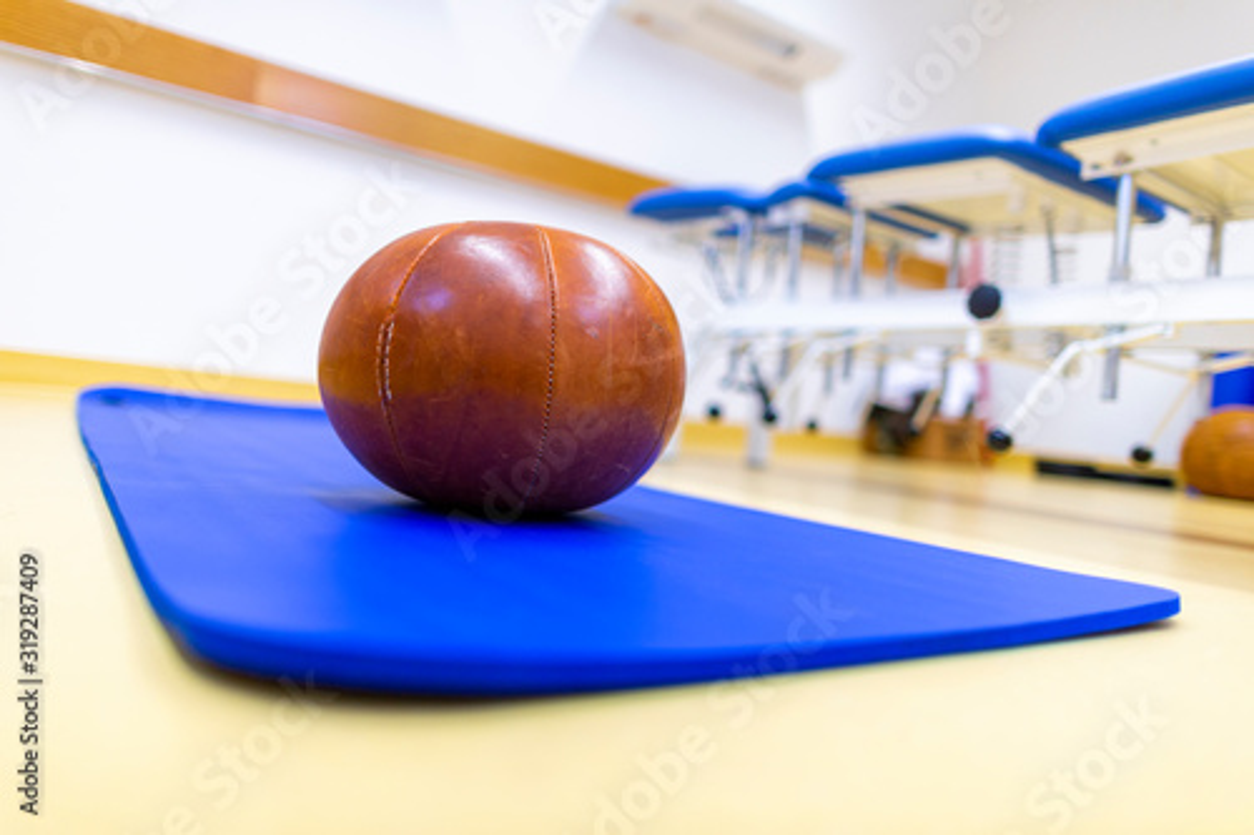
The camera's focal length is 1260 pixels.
Please give distance of the blue exercise mat located at (522,585) from the brown leather medicine ball located at (502,369). Use cm. Return JSON. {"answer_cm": 22.3}
What does the brown leather medicine ball located at (502,369) measure across (cm)? Return JSON. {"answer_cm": 29.2}
Could you estimate how far the brown leather medicine ball located at (502,369) is from the camera (cm)? Return JSON. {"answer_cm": 98.3}
